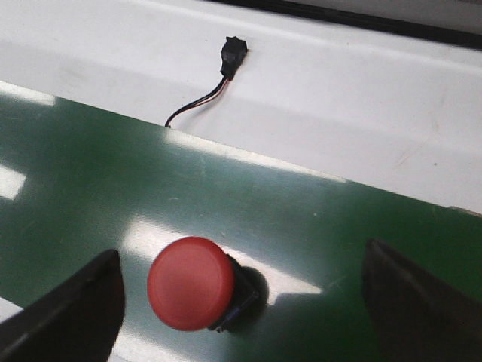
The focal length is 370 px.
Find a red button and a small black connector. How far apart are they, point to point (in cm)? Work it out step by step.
Red button: pixel (191, 274), depth ≈ 15.7 cm
Small black connector: pixel (235, 49), depth ≈ 34.7 cm
Gap in the image plane ≈ 16.0 cm
Depth gap = 34.7 - 15.7 = 19.0 cm
Straight-line distance = sqrt(gap in the image plane^2 + depth gap^2) = sqrt(16.0^2 + 19.0^2) = 24.8 cm
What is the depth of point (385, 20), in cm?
34.4
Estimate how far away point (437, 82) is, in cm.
31.7
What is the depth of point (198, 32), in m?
0.378
